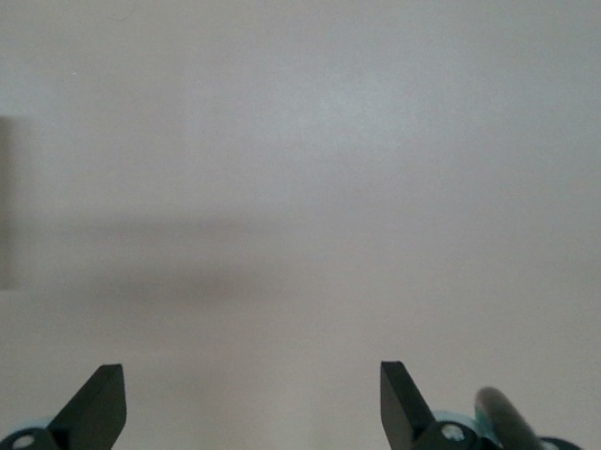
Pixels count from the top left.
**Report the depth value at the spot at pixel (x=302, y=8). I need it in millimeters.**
590 mm.

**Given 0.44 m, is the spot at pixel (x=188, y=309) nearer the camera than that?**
Nope.

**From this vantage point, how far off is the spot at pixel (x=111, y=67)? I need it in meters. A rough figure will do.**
0.59 m.

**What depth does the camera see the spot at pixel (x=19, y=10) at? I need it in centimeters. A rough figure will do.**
57 cm.

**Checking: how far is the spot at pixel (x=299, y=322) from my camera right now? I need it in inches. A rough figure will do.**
26 in.

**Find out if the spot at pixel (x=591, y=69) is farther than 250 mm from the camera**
Yep.

